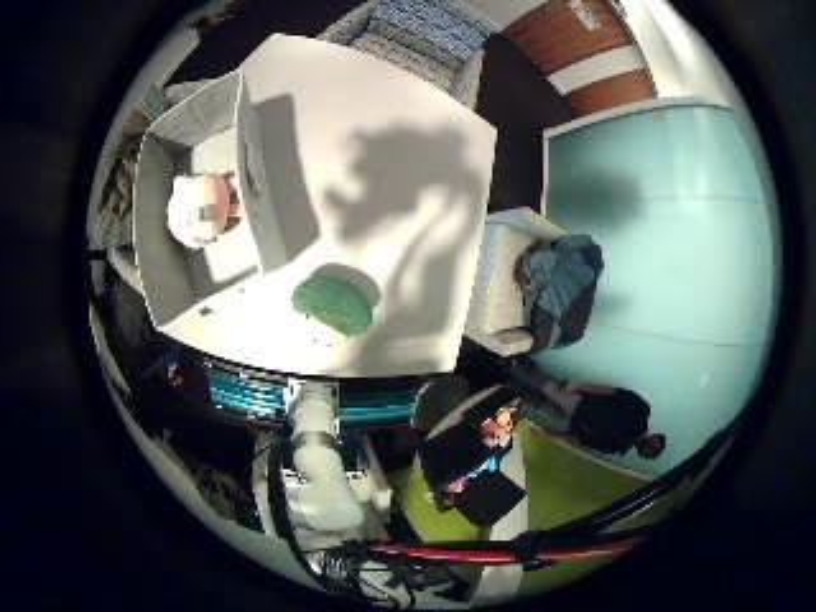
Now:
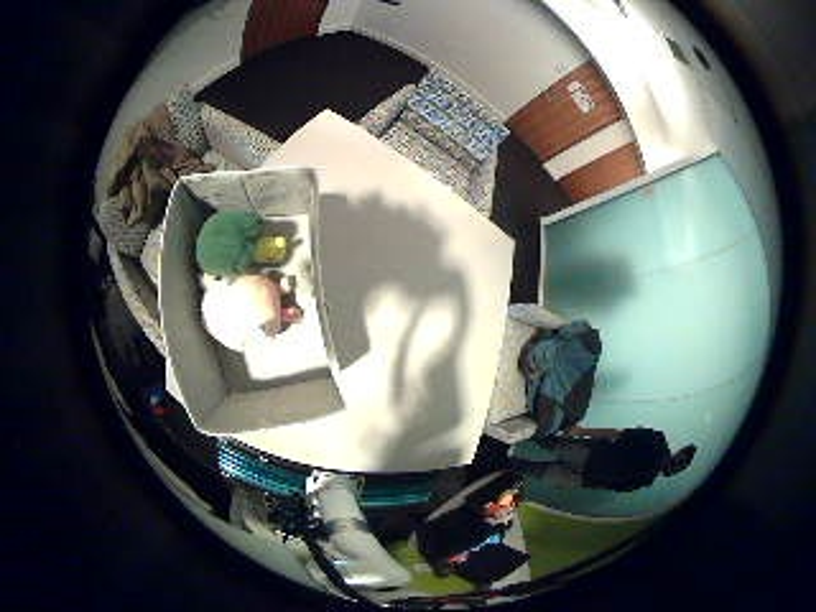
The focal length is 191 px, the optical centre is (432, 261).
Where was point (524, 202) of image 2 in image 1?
[525, 118]
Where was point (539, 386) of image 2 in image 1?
[536, 298]
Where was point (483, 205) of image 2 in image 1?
[465, 98]
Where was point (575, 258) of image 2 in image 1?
[579, 175]
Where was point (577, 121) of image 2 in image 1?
[582, 37]
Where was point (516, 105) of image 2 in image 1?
[512, 15]
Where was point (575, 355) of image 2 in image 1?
[574, 269]
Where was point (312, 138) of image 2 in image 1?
[259, 60]
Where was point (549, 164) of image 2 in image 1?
[552, 78]
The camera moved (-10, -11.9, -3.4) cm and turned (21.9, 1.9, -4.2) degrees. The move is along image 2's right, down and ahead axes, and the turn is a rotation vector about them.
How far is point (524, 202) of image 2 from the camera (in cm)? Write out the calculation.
In image 1: (525, 118)
Lens distortion: too large to triangulate
Depth by eye ≈ 258.8 cm
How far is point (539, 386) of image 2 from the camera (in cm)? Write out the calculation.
In image 1: (536, 298)
Lens distortion: too large to triangulate
Depth by eye ≈ 102.6 cm
